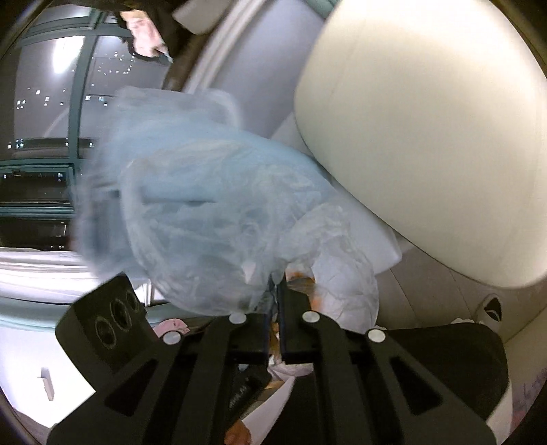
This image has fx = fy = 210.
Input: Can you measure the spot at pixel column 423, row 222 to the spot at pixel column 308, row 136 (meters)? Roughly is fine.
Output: 0.21
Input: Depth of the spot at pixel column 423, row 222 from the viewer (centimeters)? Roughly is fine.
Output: 19
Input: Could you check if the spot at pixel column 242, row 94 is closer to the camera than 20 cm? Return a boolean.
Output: False
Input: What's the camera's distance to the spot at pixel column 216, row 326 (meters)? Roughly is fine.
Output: 0.07
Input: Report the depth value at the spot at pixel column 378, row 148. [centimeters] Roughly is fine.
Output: 21
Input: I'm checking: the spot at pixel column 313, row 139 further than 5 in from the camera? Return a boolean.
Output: True
